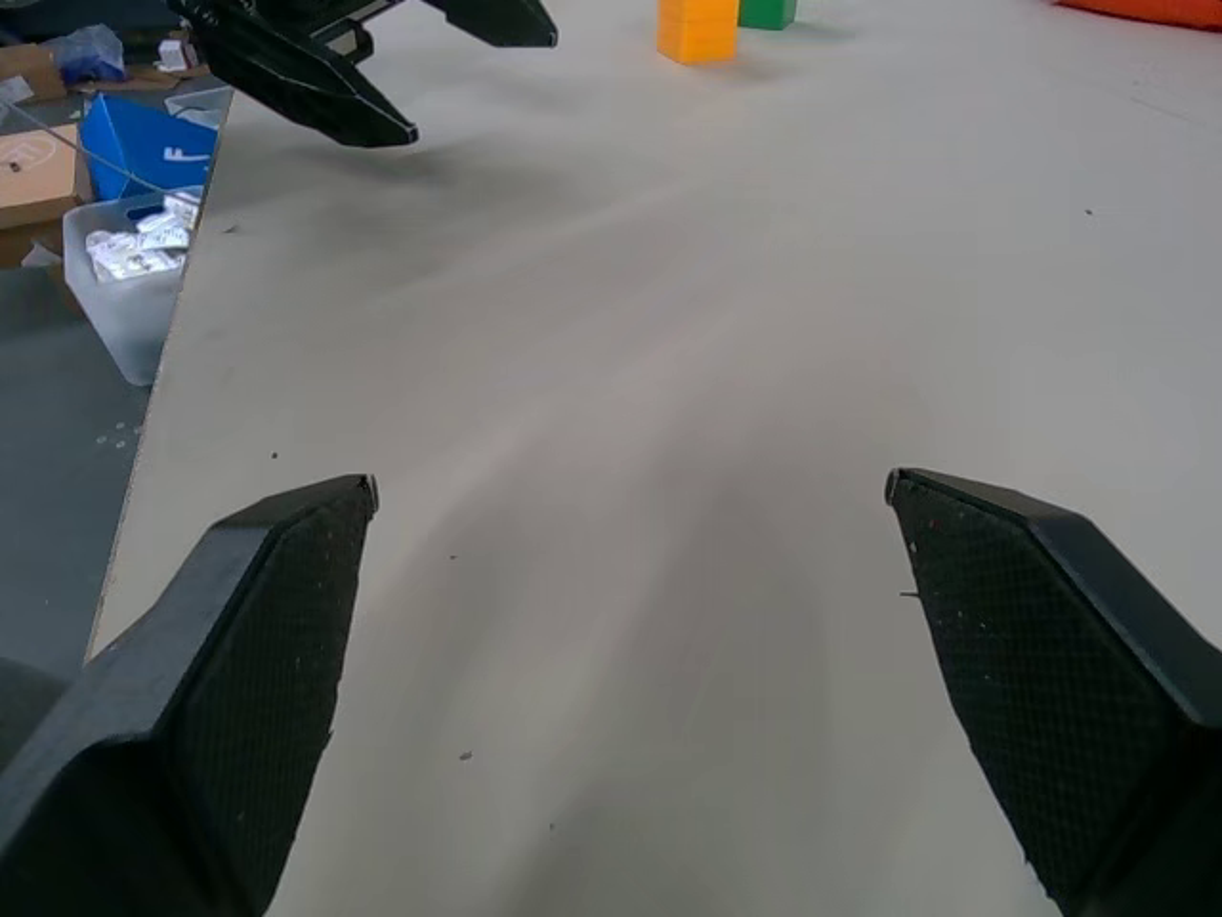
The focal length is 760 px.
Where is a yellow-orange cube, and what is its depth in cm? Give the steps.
Pixel: (697, 29)
Edge pixels: (657, 42), (736, 42)
Span in pixels = 736 - 657 = 79 px
Real span ≈ 4.0 cm
Distance = focal length · real span / span in pixels = 760 · 4.0 / 79 = 38.5 cm
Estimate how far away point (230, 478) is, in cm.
15.8
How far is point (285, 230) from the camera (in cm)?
24.0
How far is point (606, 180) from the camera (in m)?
0.269
